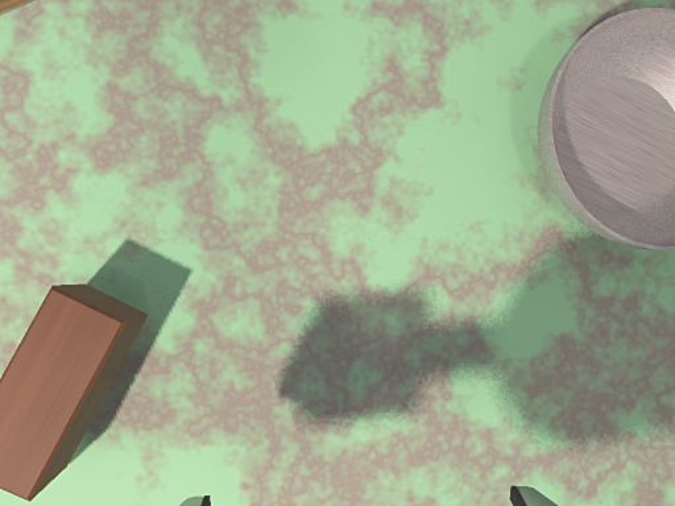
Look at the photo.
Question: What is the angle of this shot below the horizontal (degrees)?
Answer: About 82 deg.

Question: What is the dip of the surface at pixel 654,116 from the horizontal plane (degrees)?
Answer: About 0 deg.

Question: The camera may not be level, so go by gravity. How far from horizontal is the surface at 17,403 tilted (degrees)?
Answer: About 0 deg.

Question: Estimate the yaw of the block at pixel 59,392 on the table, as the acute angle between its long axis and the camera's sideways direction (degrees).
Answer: About 63 deg.

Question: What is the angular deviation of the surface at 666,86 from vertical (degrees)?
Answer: About 58 deg.

